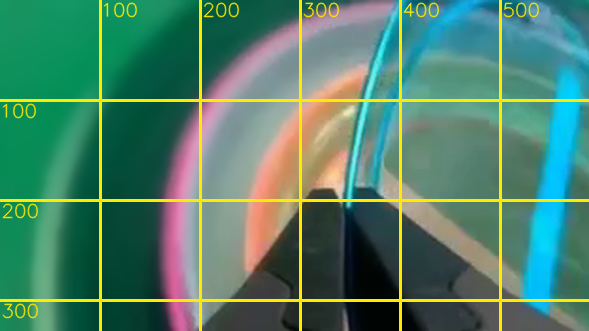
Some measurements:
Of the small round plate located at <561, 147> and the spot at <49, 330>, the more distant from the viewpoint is the small round plate located at <561, 147>.
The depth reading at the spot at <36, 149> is eight inches.
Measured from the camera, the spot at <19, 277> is seven inches away.
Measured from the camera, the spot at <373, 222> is four inches away.
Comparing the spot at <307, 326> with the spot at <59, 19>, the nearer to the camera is the spot at <307, 326>.
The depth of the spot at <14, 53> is nine inches.
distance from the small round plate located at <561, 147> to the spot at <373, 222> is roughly four inches
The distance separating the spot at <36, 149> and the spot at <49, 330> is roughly three inches.
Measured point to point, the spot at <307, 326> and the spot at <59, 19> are eight inches apart.
